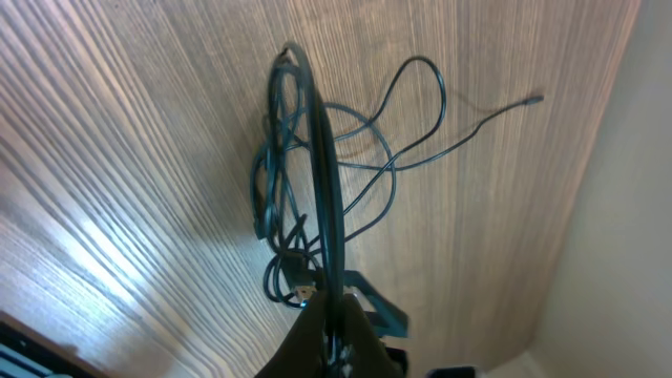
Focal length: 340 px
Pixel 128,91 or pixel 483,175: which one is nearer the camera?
pixel 128,91
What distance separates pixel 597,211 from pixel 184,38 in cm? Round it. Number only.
62
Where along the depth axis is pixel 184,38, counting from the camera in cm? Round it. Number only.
25
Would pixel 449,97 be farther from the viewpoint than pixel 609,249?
no
